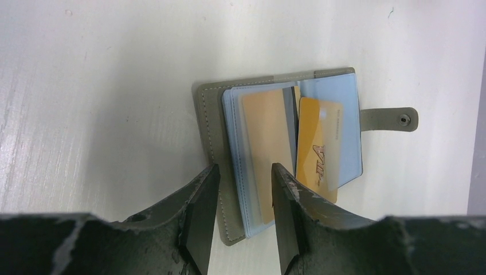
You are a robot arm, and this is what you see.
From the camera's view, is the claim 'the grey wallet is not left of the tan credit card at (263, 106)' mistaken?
No.
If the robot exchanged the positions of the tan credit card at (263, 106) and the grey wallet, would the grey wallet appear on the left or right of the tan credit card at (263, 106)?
Left.
